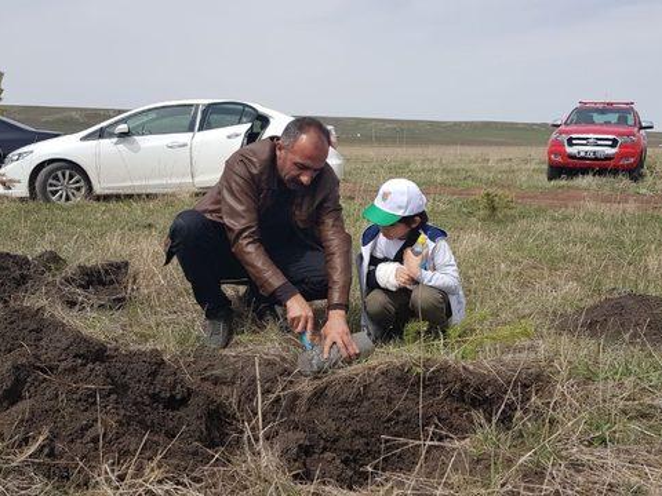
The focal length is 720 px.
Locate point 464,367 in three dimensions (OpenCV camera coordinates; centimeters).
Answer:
(52, 47, 278)

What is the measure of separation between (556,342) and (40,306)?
256 cm

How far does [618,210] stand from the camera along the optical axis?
797 centimetres

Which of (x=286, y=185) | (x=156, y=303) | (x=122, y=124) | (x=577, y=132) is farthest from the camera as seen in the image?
(x=577, y=132)

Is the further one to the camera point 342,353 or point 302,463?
point 342,353

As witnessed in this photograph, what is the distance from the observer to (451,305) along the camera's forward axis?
347cm

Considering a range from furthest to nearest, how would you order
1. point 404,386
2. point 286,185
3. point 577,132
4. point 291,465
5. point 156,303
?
point 577,132 > point 156,303 > point 286,185 > point 404,386 > point 291,465

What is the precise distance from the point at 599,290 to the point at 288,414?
2.72 metres

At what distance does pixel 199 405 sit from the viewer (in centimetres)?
252

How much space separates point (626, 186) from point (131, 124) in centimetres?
752

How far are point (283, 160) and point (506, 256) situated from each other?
9.46 ft

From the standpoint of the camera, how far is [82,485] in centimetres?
218

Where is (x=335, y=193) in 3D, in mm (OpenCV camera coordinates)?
(24, -265, 3512)

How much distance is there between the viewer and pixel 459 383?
2687 mm

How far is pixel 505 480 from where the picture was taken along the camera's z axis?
2.16 meters

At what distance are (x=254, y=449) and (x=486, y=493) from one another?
2.52ft

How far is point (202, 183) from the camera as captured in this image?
30.1 feet

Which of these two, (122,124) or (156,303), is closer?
(156,303)

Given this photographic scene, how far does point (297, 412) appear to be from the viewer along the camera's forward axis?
265cm

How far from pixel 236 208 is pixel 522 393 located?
4.89 ft

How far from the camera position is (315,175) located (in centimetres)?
329

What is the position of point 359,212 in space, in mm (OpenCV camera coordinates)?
(311, -384, 7866)

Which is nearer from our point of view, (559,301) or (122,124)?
(559,301)
